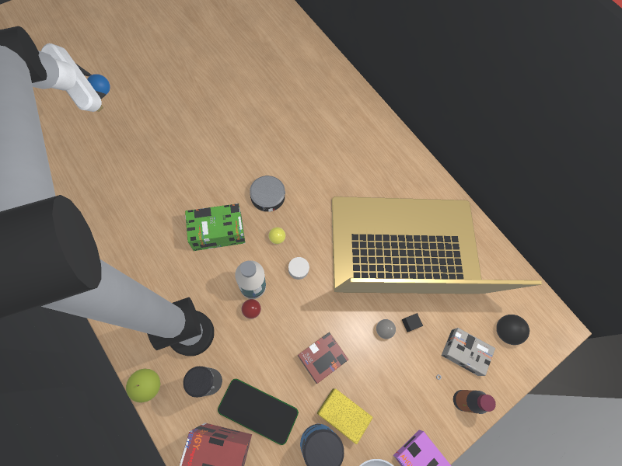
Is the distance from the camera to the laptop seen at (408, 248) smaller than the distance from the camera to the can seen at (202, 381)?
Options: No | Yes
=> No
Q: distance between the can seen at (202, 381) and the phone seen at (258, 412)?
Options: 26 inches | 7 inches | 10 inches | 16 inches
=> 7 inches
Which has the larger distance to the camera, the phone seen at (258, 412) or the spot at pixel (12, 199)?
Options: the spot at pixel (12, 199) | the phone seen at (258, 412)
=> the phone seen at (258, 412)
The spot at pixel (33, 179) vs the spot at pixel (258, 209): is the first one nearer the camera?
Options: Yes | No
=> Yes
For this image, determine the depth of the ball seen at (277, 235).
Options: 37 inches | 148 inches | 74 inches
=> 37 inches
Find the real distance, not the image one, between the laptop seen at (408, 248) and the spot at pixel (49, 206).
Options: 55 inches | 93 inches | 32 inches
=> 32 inches
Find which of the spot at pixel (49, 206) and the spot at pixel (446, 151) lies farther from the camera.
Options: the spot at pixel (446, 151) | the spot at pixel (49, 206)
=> the spot at pixel (446, 151)
